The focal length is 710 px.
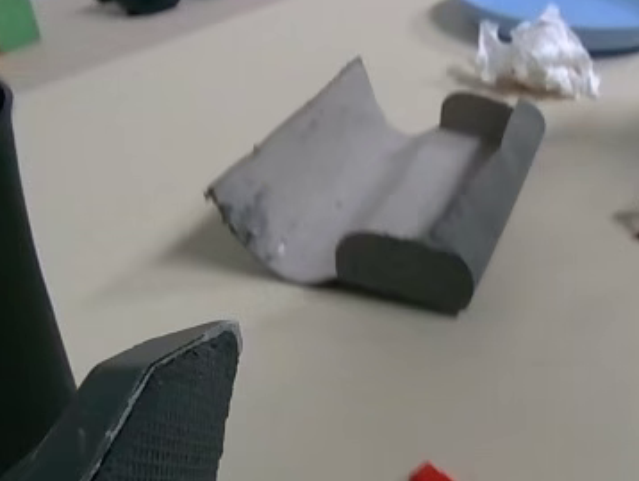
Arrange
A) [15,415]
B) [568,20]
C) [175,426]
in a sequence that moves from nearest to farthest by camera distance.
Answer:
1. [175,426]
2. [15,415]
3. [568,20]

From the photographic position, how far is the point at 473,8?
0.535 metres

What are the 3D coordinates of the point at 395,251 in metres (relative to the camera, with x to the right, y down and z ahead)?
(0.029, 0.004, 0.268)

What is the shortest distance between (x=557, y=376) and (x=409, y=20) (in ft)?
1.391

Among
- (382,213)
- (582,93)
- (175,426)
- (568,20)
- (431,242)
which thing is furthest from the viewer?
(568,20)

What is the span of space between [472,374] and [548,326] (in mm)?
42

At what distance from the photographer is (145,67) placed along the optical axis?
526mm

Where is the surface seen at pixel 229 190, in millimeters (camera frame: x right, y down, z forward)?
(-35, -20, 292)

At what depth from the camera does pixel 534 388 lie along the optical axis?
0.753 ft

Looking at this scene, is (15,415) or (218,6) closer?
(15,415)

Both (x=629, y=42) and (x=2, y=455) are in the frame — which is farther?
(x=629, y=42)

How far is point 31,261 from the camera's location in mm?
178

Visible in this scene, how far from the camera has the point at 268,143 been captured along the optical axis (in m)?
0.324

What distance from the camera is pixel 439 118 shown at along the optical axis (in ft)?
1.401

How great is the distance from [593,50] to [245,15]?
29.2 cm

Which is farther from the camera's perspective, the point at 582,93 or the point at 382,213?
the point at 582,93

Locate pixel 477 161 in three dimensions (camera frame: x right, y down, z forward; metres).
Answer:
(0.084, -0.042, 0.370)

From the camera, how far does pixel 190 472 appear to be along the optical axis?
0.270 feet

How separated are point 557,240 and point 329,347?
0.122m

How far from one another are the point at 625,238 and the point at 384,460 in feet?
0.546

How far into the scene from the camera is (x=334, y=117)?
0.372 m

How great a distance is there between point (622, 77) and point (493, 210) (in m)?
0.248

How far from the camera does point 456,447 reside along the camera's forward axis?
8.34 inches
